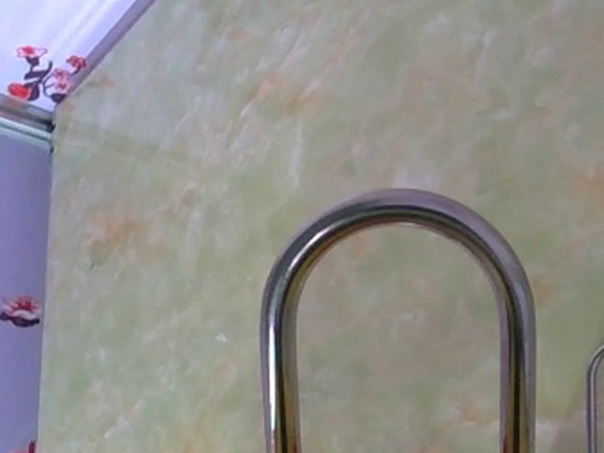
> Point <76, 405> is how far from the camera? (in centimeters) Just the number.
62.3
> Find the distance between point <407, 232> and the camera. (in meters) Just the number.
0.362
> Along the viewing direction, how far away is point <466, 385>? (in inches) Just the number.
12.2
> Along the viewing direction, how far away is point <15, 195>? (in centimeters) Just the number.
86.2
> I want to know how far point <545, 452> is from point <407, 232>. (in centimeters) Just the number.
13.6
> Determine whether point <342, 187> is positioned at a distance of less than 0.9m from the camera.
Yes
